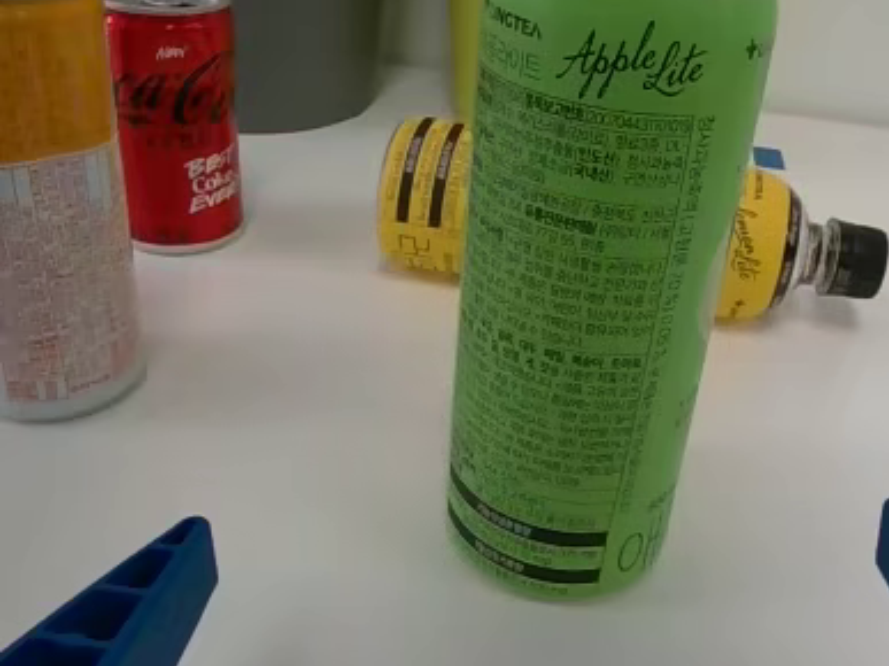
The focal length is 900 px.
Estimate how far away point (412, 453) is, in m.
0.288
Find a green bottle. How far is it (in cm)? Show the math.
Position in the image: (612, 205)
Opposite edges: (474, 119), (745, 170)
Size in pixels = √((745 − 474)² + (170 − 119)²) = 276 px
Real size ≈ 5.9 cm
Depth = focal length × real size ÷ size in pixels = 900 × 5.9 ÷ 276 = 19.2 cm
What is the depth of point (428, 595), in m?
0.238
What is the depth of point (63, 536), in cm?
24.2
